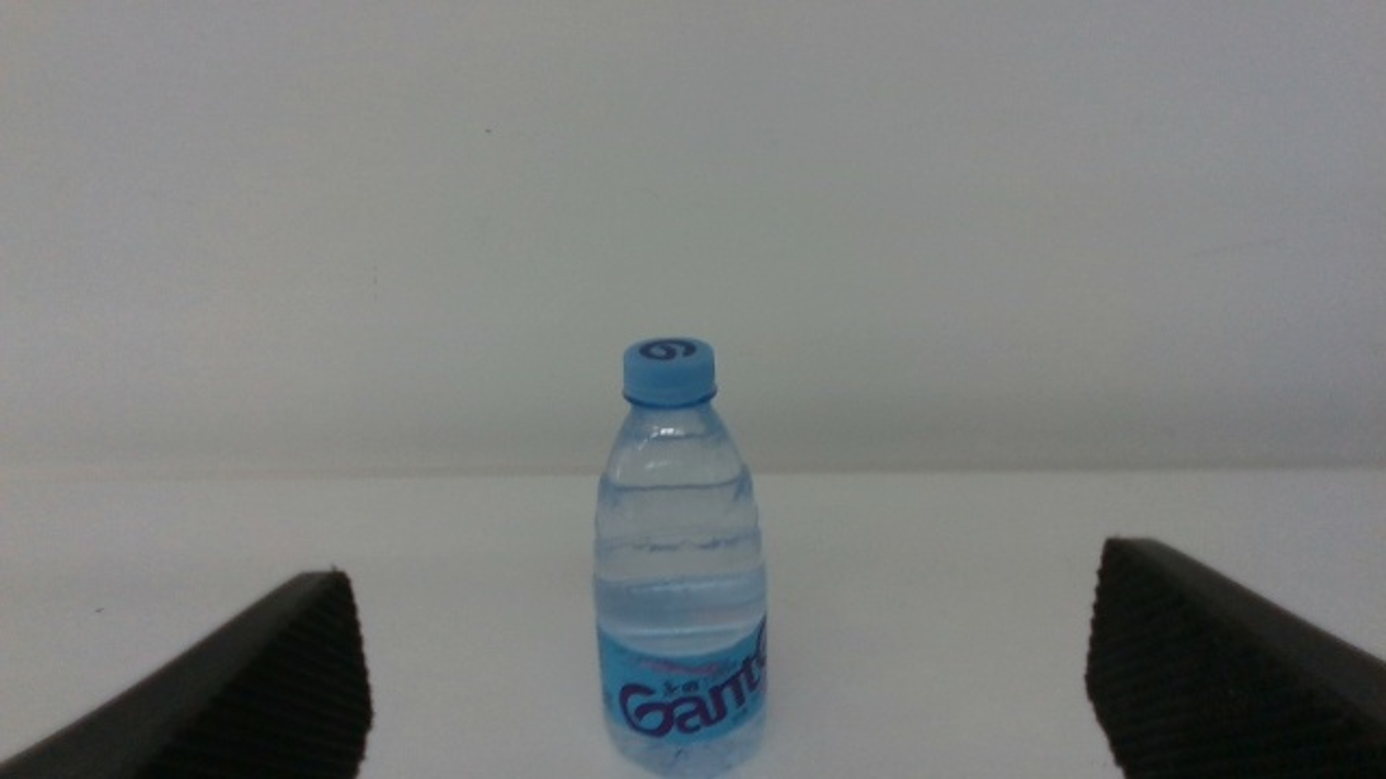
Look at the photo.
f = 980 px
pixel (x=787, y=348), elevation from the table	0.05 m.
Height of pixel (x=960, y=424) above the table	0.00 m.
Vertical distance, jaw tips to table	0.22 m.
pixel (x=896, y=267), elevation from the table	0.11 m.
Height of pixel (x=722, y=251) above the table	0.12 m.
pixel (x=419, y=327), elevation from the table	0.06 m.
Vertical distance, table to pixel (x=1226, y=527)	0.00 m.
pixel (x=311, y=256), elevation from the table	0.11 m.
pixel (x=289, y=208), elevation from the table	0.14 m.
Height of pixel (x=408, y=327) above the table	0.06 m.
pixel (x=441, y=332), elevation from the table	0.06 m.
